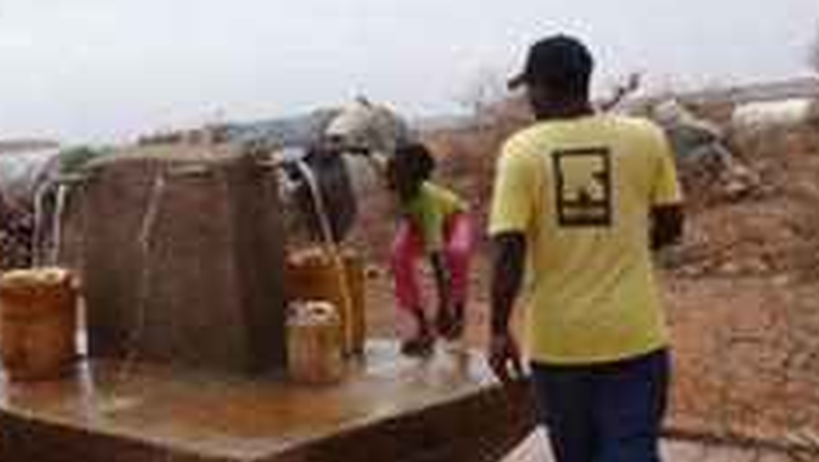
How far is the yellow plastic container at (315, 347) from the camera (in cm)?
495.7
